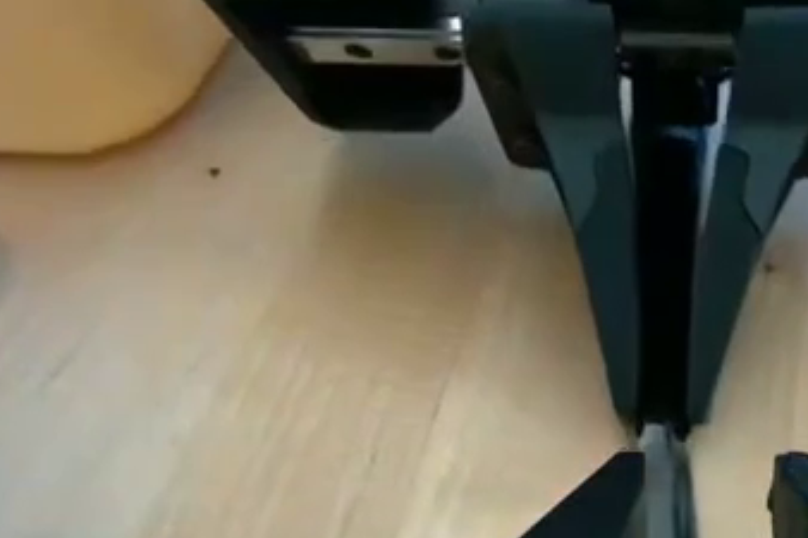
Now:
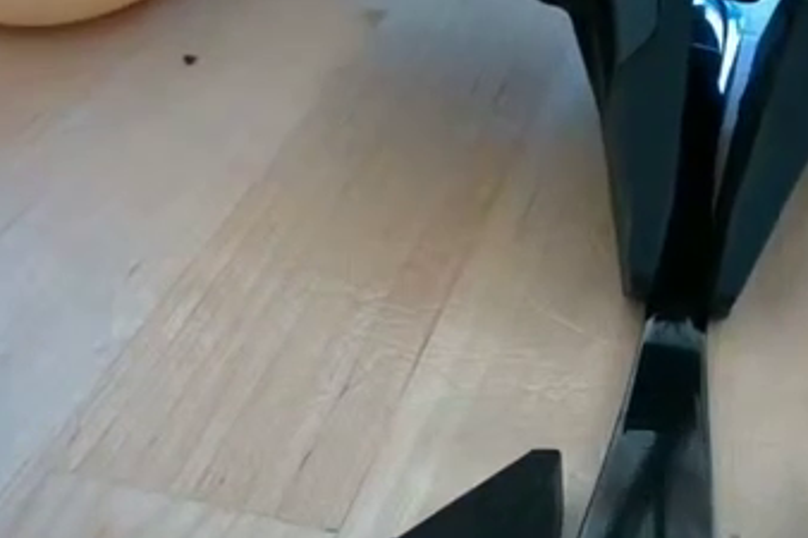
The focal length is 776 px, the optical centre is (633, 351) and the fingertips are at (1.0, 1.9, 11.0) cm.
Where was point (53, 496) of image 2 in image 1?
out of view
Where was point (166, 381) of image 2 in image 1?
[229, 461]
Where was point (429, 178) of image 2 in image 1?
[425, 268]
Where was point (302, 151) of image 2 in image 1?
[317, 252]
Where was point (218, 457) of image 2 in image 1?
[278, 522]
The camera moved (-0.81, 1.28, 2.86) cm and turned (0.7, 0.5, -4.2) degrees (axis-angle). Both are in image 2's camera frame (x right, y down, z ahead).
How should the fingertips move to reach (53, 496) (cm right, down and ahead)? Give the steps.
Match in image 1: out of view, so can't triangulate
Depth ≈ 10.8 cm
Right of the camera = (x - centre x) × depth / focal length = (53 - 633) × 10.8 / 776 = -8.1 cm
Down from the camera = (y - centre y) × depth / focal length = (496 - 351) × 10.8 / 776 = 2.0 cm
From the fingertips = (right, down, depth) - fingertips = (-8.1, 2.0, 10.8) - (1.0, 1.9, 11.0) = (-9.1, 0.1, -0.2) cm
Would the fingertips close on that exact spot? no
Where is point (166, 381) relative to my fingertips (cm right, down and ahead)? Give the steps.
Match in image 1: (229, 461)
Lens distortion: small
Without the rotation = (229, 461) rotated by (-0.7, -0.5, 4.2) degrees = (212, 441)
Disparity in y = 441 - 381 = 60 px
Pixels from centre = 441 - 351 = 90 px
Depth = (focal length × move down - pixels from centre × move ahead) / disparity = (776 × 1.28 - 90 × 2.86) / 60 = (993.28 - 257.4) / 60 = 735.88 / 60 = 12.3 cm
Right of the camera = (x - centre x) × depth / focal length = (166 - 633) × 12.3 / 776 = -7.4 cm
Down from the camera = (y - centre y) × depth / focal length = (381 - 351) × 12.3 / 776 = 0.5 cm
From the fingertips = (right, down, depth) - fingertips = (-7.4, 0.5, 12.3) - (1.0, 1.9, 11.0) = (-8.4, -1.4, 1.3) cm
Would the fingertips close on that exact spot? no
